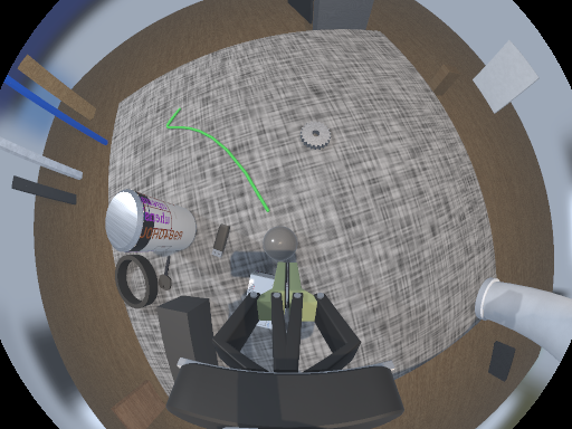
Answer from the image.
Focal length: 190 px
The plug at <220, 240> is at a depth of 25.3 centimeters.
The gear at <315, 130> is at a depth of 26.9 centimeters.
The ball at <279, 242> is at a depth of 21.6 centimeters.
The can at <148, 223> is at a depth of 15.7 centimeters.
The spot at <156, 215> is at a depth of 17.3 centimeters.
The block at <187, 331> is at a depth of 18.2 centimeters.
